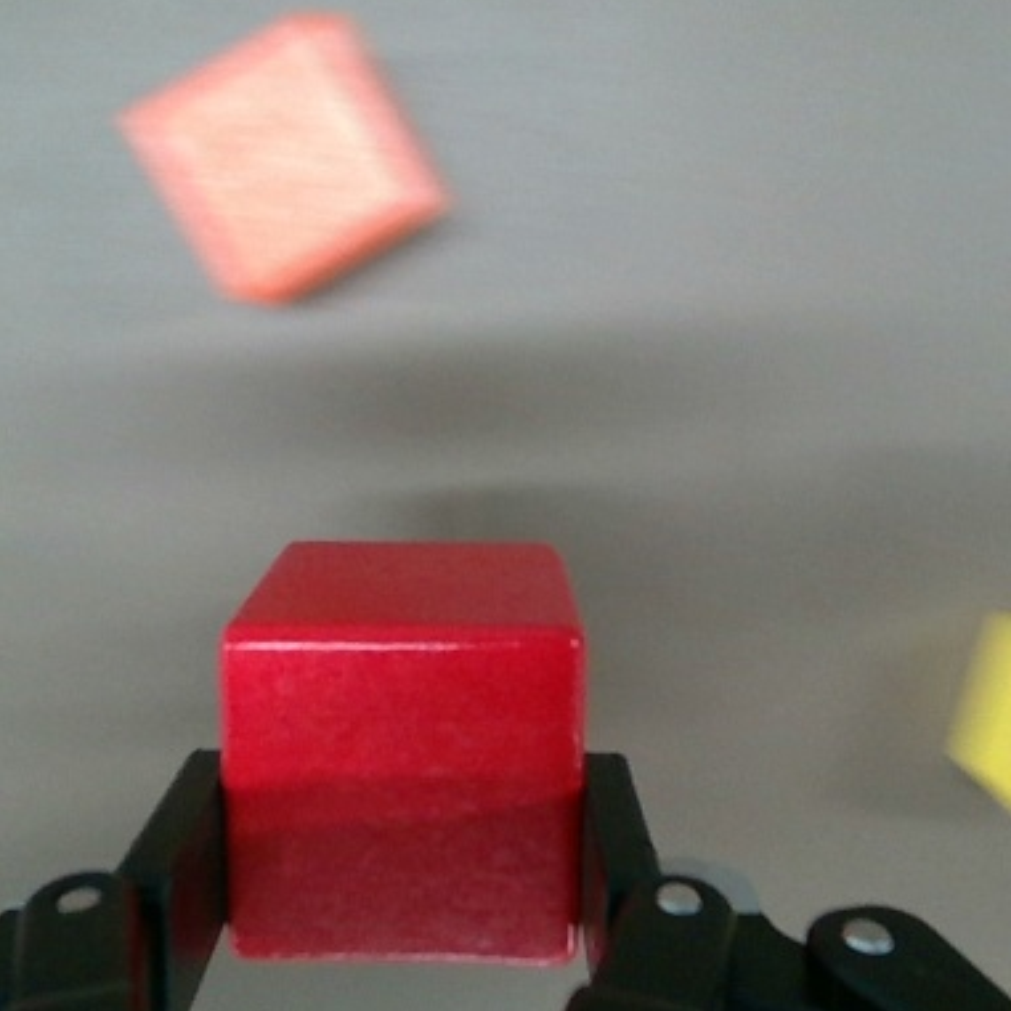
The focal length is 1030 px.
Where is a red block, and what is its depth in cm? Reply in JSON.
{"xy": [399, 677], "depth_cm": 14.1}
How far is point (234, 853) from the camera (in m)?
0.144
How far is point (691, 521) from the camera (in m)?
0.304
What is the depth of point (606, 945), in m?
0.108
